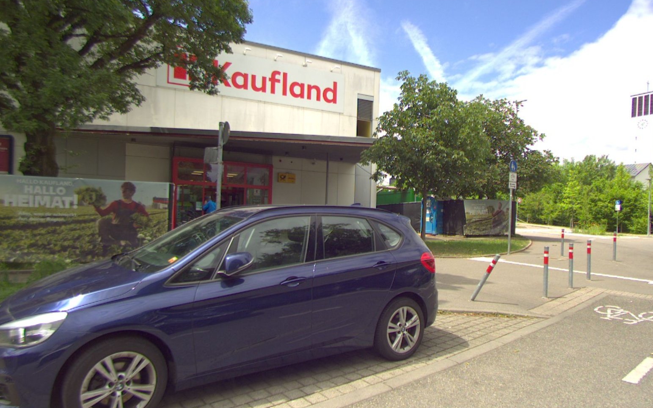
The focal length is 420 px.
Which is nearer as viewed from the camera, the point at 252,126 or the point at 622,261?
the point at 622,261

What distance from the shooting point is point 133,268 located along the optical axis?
3464mm

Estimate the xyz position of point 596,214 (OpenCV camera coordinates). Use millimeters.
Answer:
(28481, 1027, 43456)

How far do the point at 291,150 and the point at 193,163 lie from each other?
5.33 m

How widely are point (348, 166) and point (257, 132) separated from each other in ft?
26.6

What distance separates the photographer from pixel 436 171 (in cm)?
1453

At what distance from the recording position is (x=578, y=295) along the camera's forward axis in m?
7.76

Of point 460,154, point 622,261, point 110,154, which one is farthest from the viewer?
point 110,154

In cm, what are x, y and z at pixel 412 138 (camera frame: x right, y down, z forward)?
(317, -231, 1541)

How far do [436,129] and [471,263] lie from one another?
209 inches

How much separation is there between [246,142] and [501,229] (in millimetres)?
14510

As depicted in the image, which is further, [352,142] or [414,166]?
[352,142]

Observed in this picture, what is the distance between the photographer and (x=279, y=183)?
80.9ft

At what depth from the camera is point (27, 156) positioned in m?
13.8

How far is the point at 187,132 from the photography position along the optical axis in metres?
19.8

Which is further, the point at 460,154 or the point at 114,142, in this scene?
the point at 114,142

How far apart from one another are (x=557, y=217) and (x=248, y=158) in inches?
1548

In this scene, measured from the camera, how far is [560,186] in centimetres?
5159

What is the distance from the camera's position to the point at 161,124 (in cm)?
2221

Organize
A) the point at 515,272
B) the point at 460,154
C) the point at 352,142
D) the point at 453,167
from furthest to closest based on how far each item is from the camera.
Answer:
the point at 352,142 → the point at 460,154 → the point at 453,167 → the point at 515,272

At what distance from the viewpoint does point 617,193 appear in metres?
42.0

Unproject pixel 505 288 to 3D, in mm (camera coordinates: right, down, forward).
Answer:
(3548, 1614, 8186)

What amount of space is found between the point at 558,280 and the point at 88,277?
926 cm
